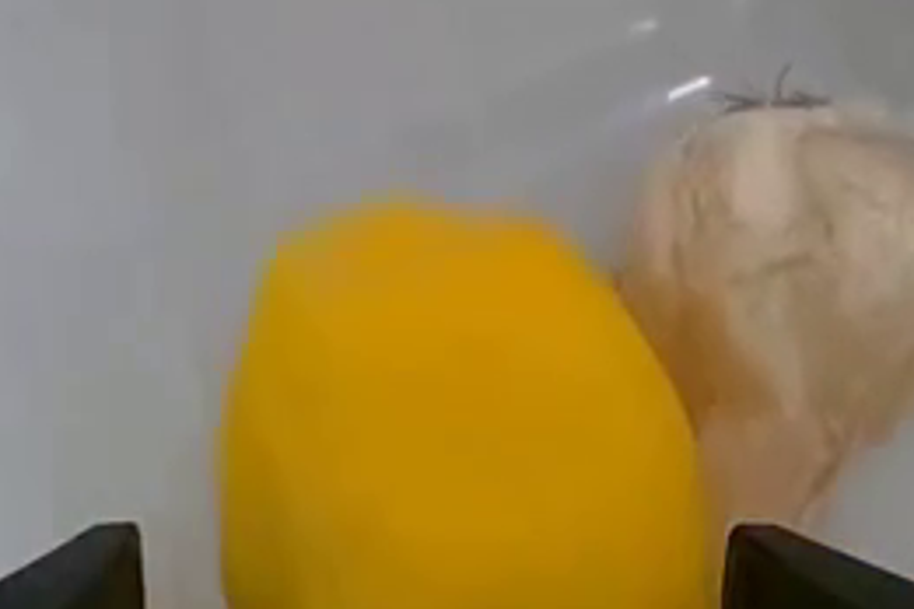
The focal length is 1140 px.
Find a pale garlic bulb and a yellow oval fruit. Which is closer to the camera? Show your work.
Pale garlic bulb: pixel (800, 299), depth: about 10.9 cm
Yellow oval fruit: pixel (478, 582), depth: about 8.5 cm
Depths: 8.5 < 10.9
Answer: yellow oval fruit
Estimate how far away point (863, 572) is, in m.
0.09
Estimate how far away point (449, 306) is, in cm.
9.4
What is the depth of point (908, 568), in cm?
13.7
